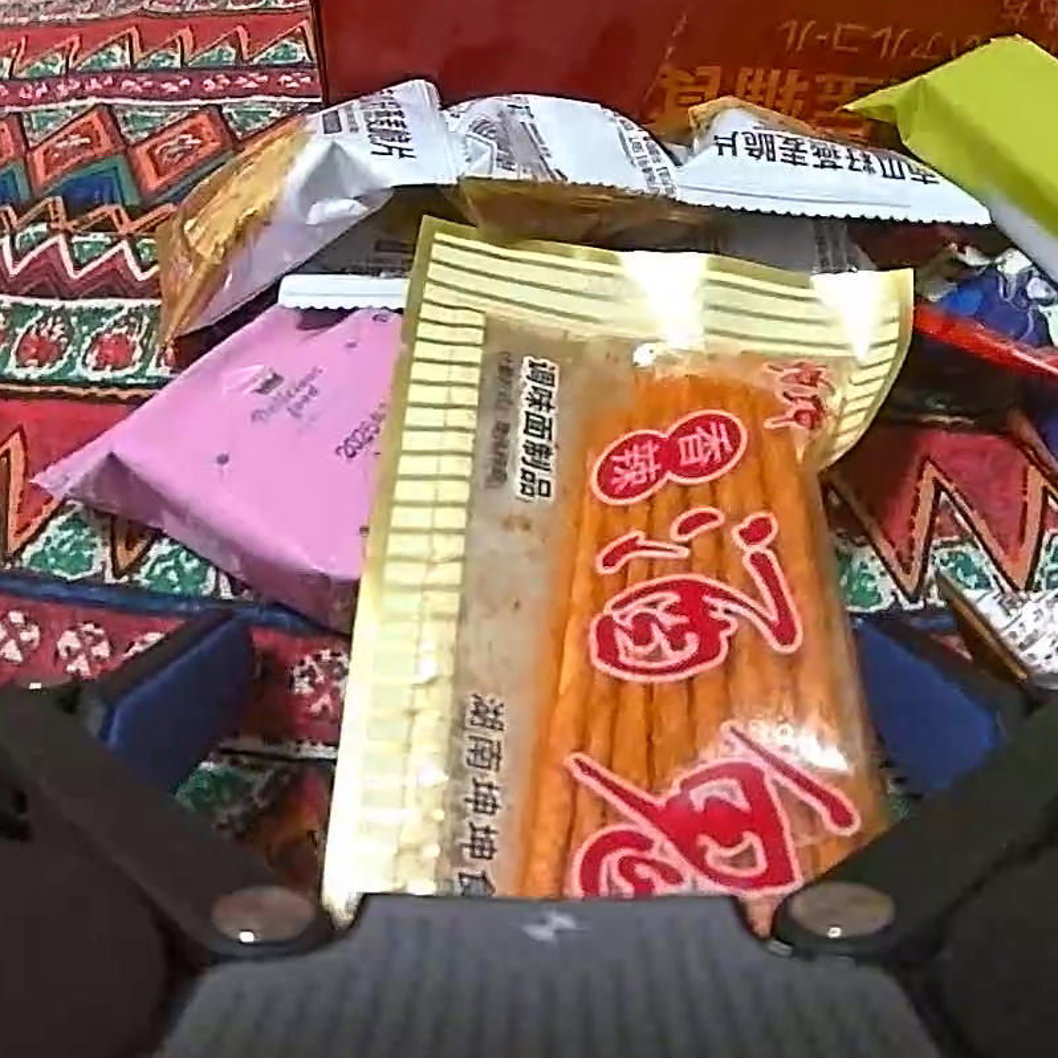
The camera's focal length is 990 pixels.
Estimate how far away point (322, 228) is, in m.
0.196
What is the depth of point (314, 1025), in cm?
4.8
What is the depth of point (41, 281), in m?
0.224
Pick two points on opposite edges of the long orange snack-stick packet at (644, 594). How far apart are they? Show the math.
Physical span: about 6.9 cm
Opposite edges: (367, 564), (845, 617)
Span in pixels = sqrt((845 - 367)^2 + (617 - 564)^2) = 481 px
